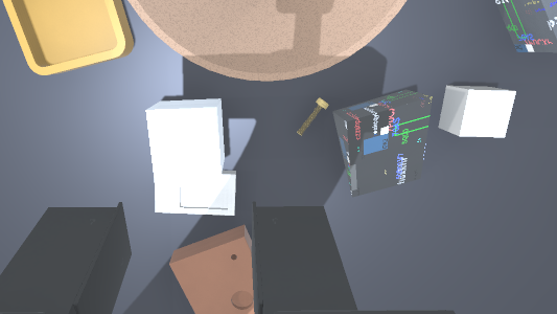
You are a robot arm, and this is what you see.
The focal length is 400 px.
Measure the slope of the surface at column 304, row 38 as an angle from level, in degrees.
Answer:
44 degrees.
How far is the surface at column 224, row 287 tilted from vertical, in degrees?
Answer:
90 degrees.
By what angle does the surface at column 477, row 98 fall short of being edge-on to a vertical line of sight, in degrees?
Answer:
90 degrees.
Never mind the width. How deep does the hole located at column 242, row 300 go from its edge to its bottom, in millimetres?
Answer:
4 millimeters.
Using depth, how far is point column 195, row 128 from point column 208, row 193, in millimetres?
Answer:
73 millimeters.
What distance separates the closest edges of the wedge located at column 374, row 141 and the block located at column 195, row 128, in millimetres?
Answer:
85 millimeters.
